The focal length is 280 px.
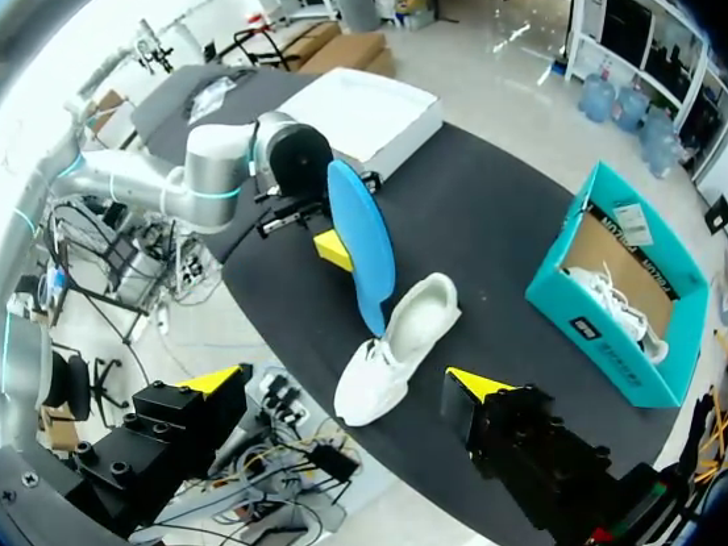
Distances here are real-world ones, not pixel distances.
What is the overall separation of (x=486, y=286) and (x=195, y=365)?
1631mm

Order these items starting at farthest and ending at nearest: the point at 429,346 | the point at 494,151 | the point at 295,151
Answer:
1. the point at 494,151
2. the point at 429,346
3. the point at 295,151

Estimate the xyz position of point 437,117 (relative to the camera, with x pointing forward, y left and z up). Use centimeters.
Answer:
(61.1, -19.2, 39.1)

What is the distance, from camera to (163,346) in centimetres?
149.5

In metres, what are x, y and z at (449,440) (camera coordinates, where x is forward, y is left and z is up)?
(0.414, -0.156, -0.294)

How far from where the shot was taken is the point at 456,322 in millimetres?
485

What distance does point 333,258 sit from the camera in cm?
25.3

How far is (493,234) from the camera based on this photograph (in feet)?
1.721

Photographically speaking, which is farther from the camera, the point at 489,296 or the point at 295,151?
the point at 489,296

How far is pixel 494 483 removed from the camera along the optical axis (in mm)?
362

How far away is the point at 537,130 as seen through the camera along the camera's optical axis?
4.906 feet

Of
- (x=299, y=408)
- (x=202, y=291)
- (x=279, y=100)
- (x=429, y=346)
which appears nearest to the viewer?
(x=429, y=346)

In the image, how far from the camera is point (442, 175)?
596mm

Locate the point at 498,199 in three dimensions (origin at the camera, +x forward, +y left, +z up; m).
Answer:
(0.549, -0.297, 0.161)

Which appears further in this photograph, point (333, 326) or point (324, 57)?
point (324, 57)

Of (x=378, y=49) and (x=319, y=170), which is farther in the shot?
(x=378, y=49)

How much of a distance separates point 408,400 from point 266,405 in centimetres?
88.8

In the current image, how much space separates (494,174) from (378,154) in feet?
0.906

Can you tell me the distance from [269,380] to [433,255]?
96.1 centimetres

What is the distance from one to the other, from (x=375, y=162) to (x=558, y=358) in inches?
21.16

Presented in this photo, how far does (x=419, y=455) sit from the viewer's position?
1.358ft

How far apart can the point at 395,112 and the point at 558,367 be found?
740 mm

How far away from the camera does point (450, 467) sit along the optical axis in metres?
0.393
